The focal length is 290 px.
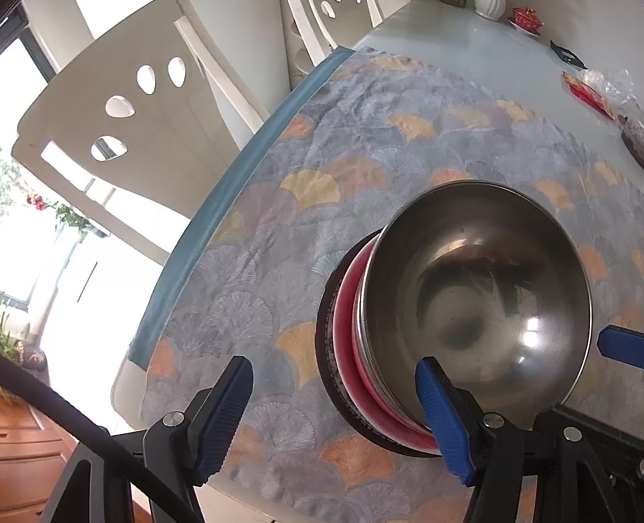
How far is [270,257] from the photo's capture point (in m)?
0.232

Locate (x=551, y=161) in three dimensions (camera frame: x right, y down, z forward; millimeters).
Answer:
(293, -137, 277)

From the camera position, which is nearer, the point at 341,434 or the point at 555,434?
the point at 555,434

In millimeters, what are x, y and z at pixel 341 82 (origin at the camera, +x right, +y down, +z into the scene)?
(22, -225, 320)

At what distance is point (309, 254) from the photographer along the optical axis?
232 mm

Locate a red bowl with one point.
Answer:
(343, 335)

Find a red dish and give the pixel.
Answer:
(526, 18)

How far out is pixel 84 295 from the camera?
1.005 m

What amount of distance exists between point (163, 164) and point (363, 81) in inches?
11.92

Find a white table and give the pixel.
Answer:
(454, 38)

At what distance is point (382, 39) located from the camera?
0.406 m

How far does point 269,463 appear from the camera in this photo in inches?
6.84

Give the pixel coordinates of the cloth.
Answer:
[334,157]

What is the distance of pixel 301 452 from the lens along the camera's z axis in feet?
0.577

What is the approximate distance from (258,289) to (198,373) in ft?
0.265

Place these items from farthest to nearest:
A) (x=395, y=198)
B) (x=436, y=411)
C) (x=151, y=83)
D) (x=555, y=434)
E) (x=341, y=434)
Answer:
(x=151, y=83), (x=395, y=198), (x=341, y=434), (x=436, y=411), (x=555, y=434)

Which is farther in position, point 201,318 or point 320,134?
point 320,134

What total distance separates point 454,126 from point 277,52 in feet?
3.837

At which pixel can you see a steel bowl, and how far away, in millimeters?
(473, 295), 140 millimeters

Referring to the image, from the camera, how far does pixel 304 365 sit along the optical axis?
199 millimetres

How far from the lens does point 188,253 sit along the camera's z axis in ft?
0.771

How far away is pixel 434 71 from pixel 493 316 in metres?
0.372
